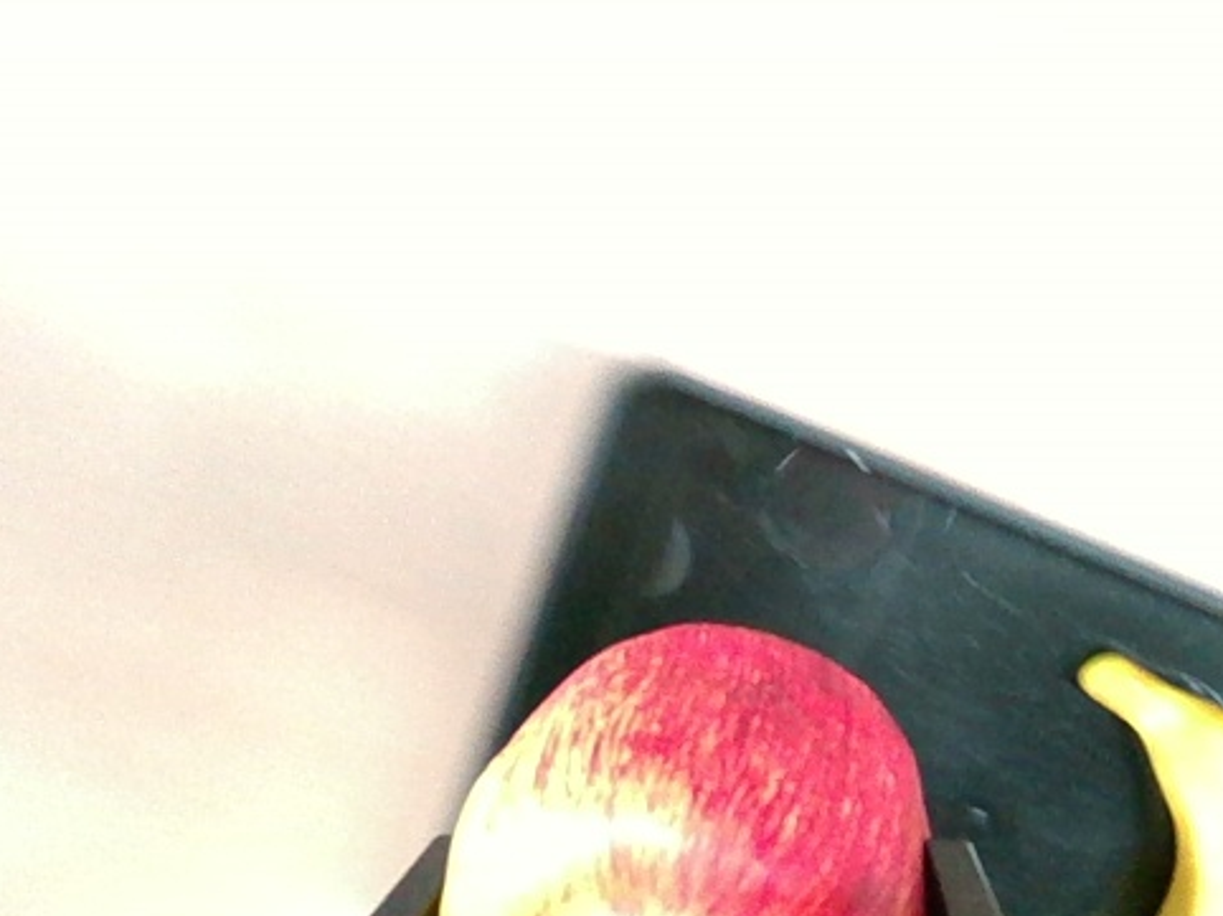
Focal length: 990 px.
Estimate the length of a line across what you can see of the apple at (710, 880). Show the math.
Physical span ≈ 6.4 cm
Edge pixels: (447, 880), (922, 880)
Apparent span = 922 − 447 = 475 px
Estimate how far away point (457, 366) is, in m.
0.353
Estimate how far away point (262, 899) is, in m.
0.407
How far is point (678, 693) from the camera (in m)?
0.142
